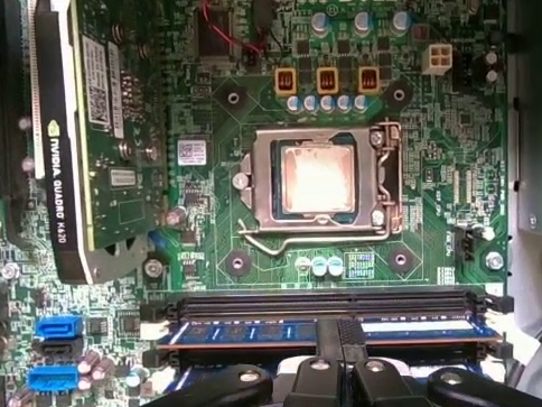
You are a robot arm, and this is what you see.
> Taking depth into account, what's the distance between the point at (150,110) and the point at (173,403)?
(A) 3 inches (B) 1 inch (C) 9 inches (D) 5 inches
(D) 5 inches
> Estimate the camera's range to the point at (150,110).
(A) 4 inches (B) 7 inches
(B) 7 inches
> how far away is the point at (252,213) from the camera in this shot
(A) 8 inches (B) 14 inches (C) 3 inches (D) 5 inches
(A) 8 inches
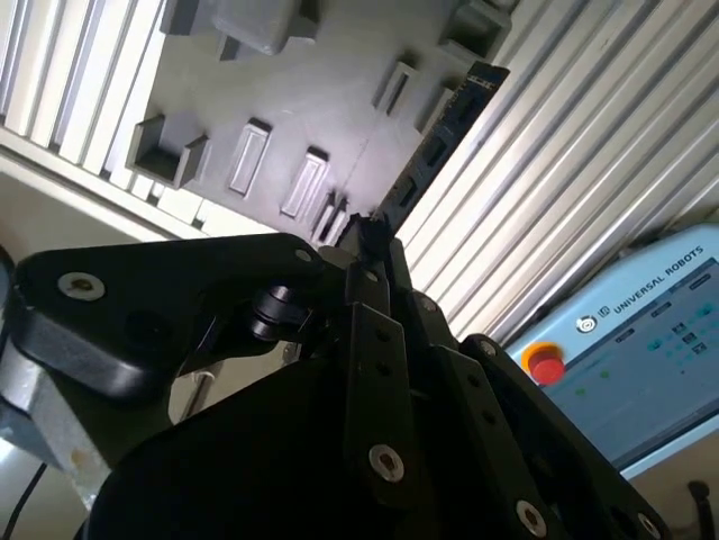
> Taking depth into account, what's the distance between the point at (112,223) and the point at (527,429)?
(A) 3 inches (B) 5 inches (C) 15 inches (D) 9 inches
(C) 15 inches
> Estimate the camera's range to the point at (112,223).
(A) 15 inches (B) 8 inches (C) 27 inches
(A) 15 inches
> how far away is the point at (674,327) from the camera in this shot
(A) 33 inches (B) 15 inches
(B) 15 inches
